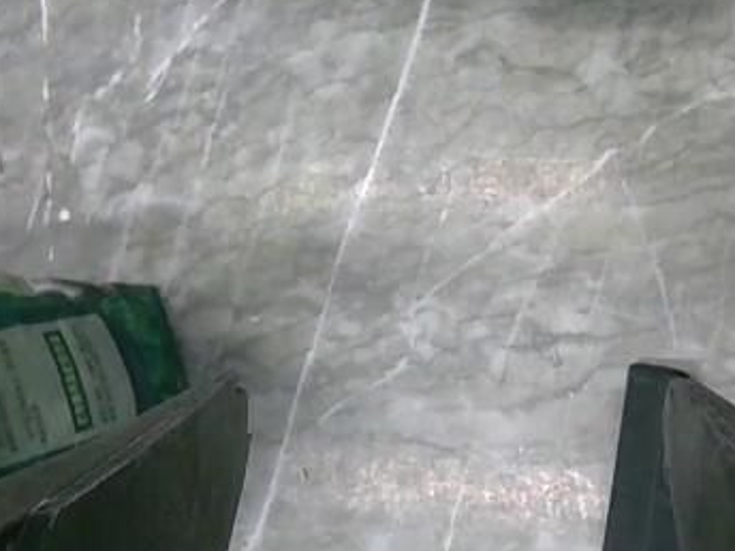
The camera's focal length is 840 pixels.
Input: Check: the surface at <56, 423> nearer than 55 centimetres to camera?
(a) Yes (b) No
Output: a
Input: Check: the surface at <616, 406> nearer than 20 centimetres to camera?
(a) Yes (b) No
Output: b
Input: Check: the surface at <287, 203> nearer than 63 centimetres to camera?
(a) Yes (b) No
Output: a
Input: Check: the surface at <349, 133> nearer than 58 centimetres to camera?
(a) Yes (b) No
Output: a
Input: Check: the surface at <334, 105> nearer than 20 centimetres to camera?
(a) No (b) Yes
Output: a
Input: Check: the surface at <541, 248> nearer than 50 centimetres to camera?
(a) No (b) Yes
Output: b
